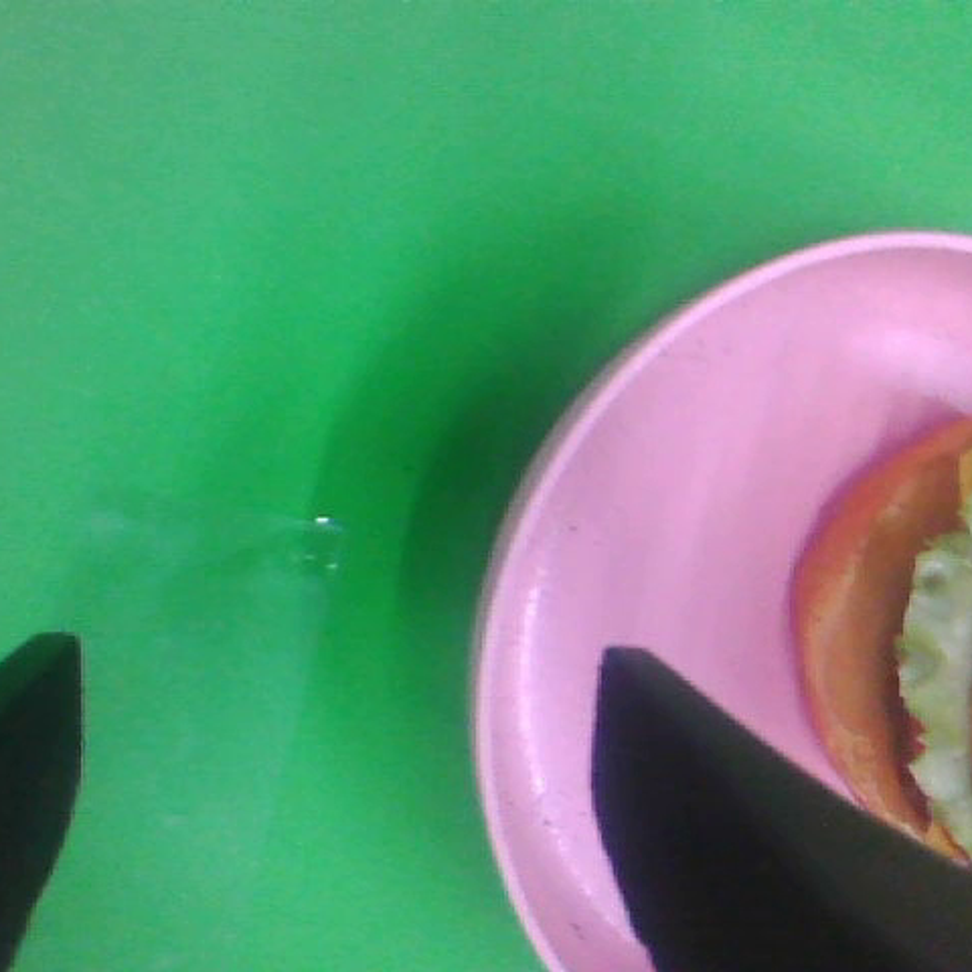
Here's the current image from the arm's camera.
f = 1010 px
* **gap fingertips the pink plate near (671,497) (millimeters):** 126
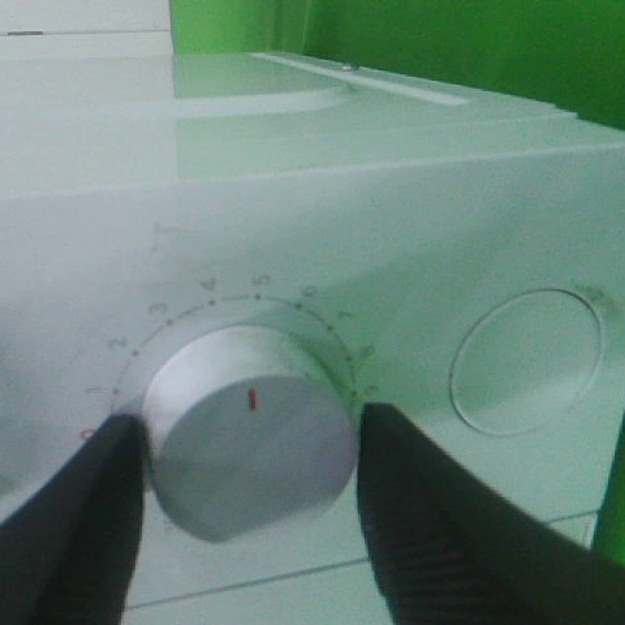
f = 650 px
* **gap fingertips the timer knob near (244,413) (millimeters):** 16
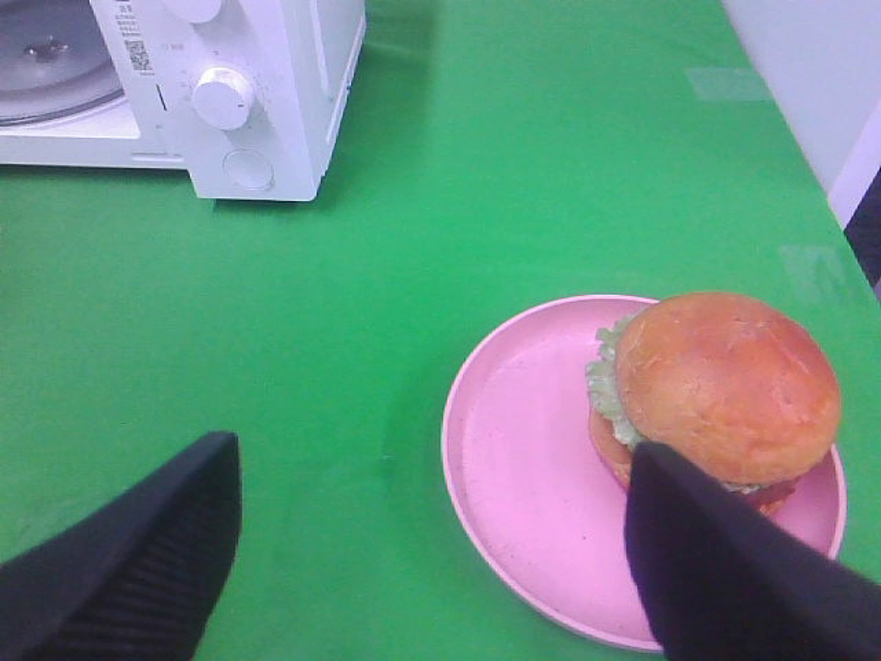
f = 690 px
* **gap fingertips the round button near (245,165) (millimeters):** 423
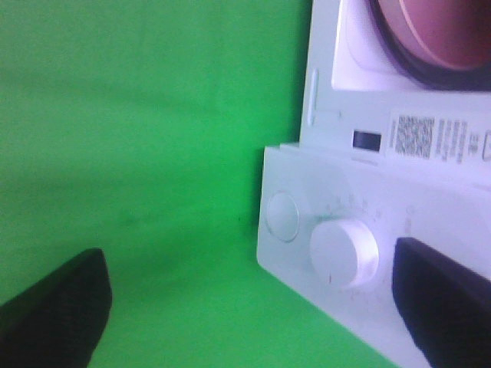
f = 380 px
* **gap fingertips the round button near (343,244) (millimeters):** 99
